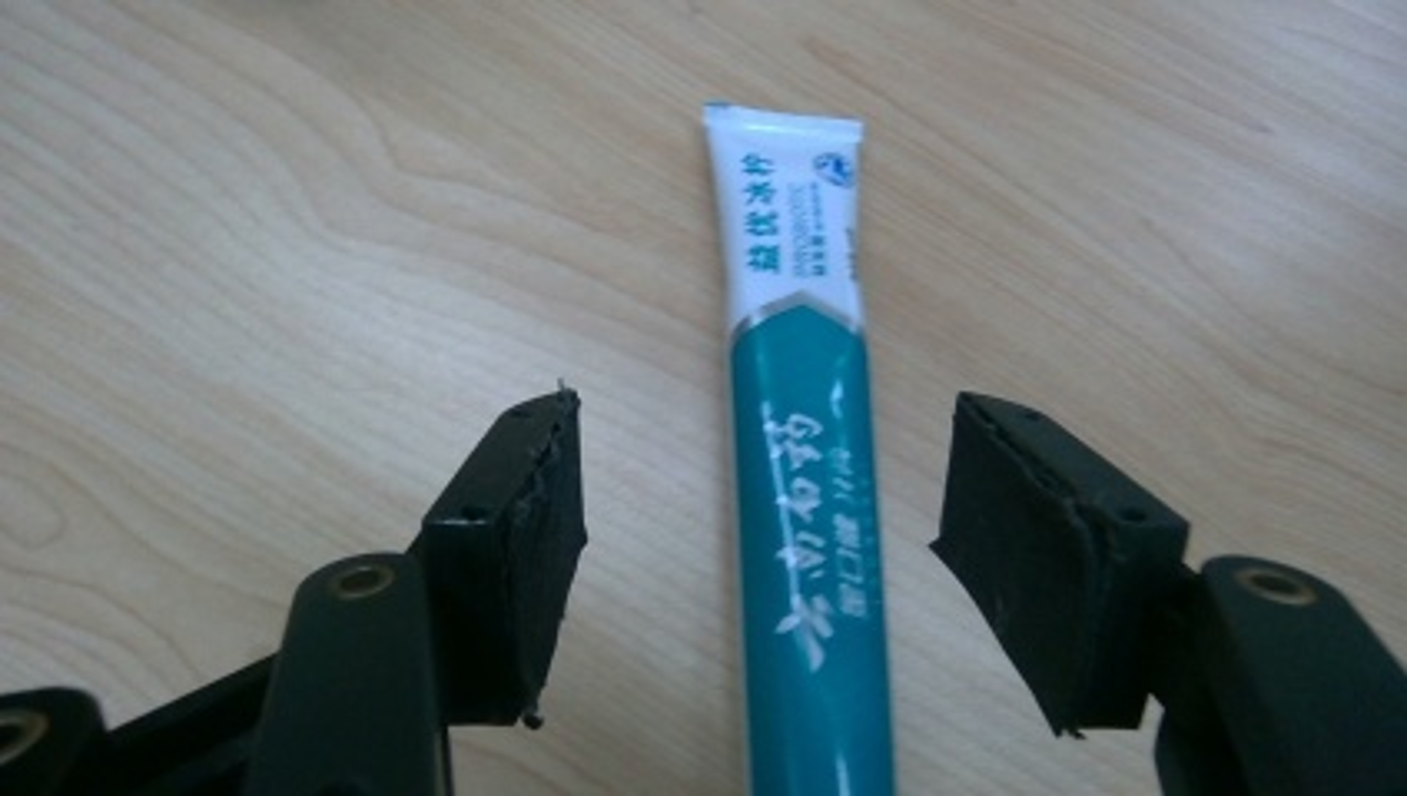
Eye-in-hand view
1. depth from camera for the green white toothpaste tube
About 0.148 metres
